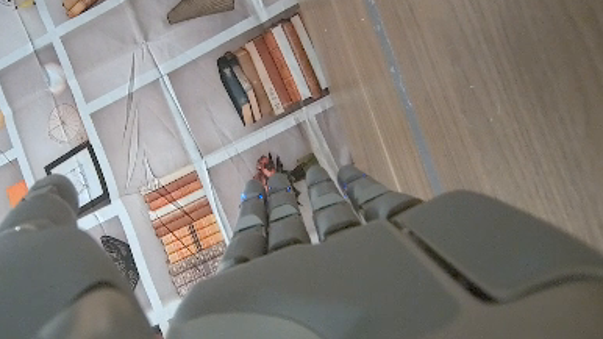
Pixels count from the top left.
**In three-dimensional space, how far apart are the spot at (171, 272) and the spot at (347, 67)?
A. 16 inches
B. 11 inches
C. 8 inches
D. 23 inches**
A.

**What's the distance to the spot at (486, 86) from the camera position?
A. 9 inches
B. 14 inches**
A.

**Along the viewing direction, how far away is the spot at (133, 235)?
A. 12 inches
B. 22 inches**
B.

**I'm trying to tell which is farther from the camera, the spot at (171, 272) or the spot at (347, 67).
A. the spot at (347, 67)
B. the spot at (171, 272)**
B.

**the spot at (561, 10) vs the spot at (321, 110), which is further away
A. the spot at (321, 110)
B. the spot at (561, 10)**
A.

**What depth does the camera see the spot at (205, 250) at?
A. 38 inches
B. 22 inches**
B.

